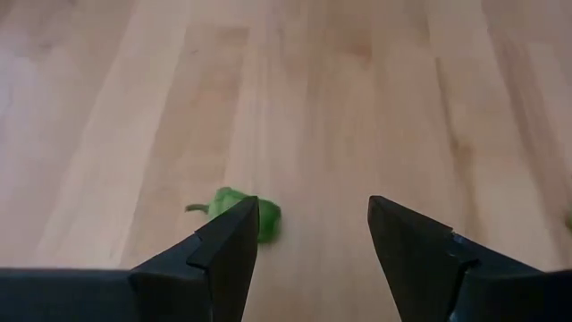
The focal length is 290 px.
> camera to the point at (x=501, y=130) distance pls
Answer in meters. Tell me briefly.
Looks like 0.189m.
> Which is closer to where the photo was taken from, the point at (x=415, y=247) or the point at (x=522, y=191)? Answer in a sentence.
The point at (x=415, y=247) sits closer.
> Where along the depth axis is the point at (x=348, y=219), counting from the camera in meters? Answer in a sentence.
Its depth is about 0.163m.
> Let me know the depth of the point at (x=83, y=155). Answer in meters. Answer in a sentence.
It's 0.176m away.
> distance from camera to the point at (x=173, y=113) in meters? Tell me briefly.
Looks like 0.189m.
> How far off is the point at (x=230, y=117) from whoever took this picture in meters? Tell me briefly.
About 0.189m.
